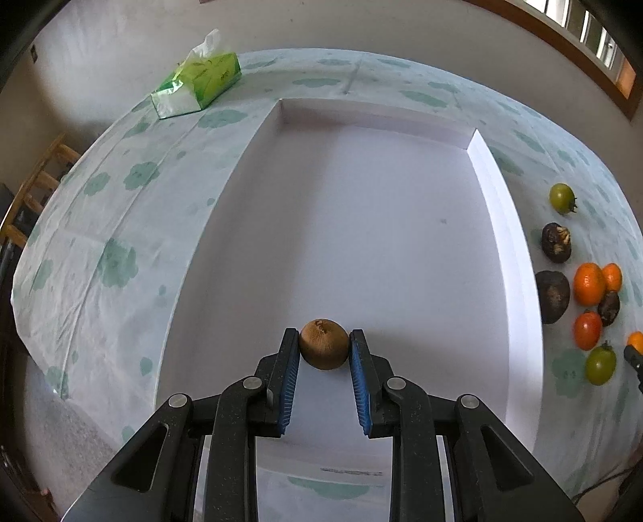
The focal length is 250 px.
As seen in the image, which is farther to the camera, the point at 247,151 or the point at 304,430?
the point at 247,151

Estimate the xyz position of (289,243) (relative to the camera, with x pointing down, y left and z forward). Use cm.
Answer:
(-1.9, 2.1, 16.1)

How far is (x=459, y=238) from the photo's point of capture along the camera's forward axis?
162 mm

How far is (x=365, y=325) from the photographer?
0.137m

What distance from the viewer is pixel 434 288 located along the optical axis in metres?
0.146

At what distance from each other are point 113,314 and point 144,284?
0.131ft

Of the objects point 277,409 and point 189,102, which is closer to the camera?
point 277,409

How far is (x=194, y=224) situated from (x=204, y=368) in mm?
112

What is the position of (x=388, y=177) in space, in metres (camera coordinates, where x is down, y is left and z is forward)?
(-0.078, -0.055, 0.188)

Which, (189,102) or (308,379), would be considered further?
(189,102)

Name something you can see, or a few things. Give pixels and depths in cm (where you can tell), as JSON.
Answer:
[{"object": "green tissue pack", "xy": [197, 86], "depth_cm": 23.6}, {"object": "white tray", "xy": [488, 160], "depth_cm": 16.9}, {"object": "wooden chair", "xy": [47, 179]}, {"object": "brown kiwi", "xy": [323, 344], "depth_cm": 10.6}]

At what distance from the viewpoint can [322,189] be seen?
0.596 ft

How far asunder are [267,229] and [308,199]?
3.8 centimetres

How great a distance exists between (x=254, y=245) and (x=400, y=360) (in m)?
0.117

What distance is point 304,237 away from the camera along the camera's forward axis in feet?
0.535

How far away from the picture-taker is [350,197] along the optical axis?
17.7 centimetres

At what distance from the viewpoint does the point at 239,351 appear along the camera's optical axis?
132 mm

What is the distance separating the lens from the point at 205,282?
14.9 cm
